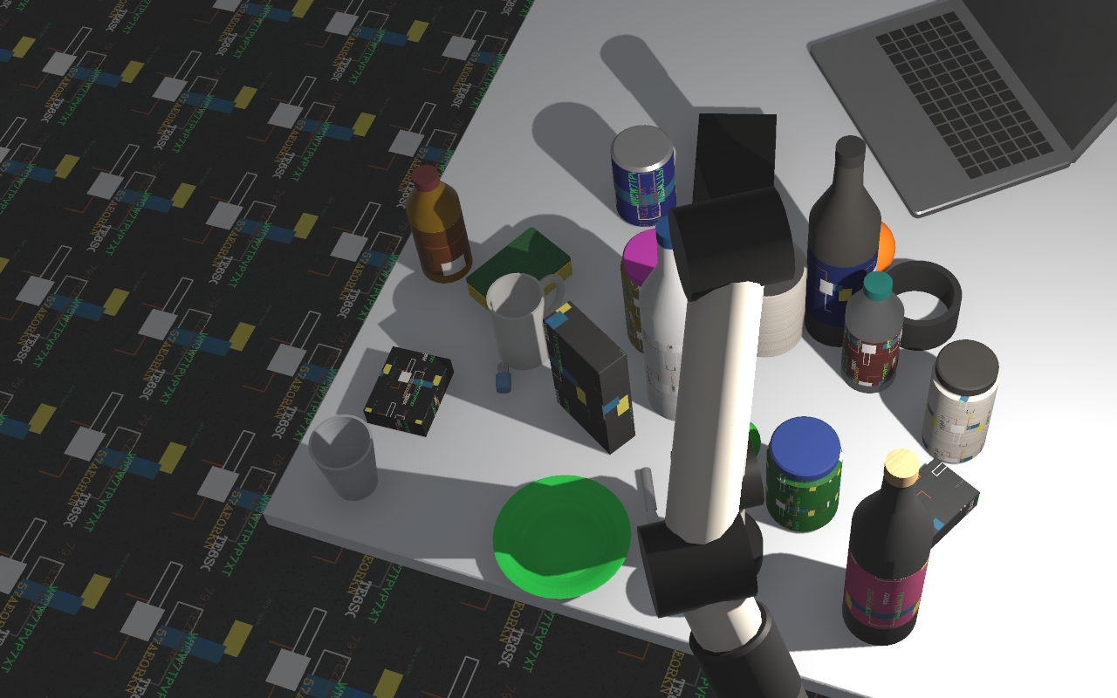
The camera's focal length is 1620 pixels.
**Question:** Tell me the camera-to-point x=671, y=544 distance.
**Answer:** about 1.19 m

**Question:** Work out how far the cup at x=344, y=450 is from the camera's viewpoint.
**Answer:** about 1.80 m

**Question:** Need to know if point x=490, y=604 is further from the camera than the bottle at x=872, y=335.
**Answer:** yep

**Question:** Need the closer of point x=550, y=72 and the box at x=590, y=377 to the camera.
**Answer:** the box at x=590, y=377

